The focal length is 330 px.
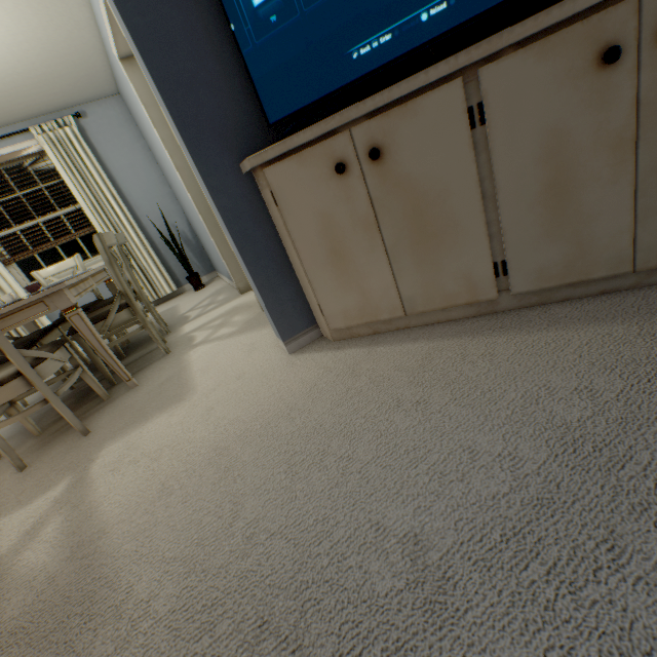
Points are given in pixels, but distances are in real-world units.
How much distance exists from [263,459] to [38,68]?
4.16m

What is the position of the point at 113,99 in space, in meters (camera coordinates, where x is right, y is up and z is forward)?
(-2.68, 2.86, 4.09)

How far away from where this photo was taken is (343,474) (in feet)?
3.22

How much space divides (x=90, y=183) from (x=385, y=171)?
4.40m

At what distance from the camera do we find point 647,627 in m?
0.51

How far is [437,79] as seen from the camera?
106cm

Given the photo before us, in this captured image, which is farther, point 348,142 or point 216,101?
point 216,101

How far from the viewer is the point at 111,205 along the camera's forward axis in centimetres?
419

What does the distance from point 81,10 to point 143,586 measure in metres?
3.85

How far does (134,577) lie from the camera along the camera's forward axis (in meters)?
0.94

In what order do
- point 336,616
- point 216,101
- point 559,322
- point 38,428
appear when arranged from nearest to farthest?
point 336,616 → point 559,322 → point 216,101 → point 38,428

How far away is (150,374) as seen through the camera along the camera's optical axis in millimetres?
2361

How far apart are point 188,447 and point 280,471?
542mm

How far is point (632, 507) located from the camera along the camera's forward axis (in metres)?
0.65

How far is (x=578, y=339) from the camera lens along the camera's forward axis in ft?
3.64

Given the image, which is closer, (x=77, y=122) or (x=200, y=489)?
(x=200, y=489)

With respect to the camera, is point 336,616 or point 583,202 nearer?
point 336,616

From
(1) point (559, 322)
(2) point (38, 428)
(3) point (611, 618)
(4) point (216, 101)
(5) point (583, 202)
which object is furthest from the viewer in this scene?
(2) point (38, 428)

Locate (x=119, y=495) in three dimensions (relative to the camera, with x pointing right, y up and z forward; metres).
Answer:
(-0.82, -0.65, 1.29)

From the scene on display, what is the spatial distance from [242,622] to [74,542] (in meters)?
0.82

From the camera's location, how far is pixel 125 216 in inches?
169

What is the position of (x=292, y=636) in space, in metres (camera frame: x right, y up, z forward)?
(-0.07, -0.63, 0.68)

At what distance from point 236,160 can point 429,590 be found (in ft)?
5.35
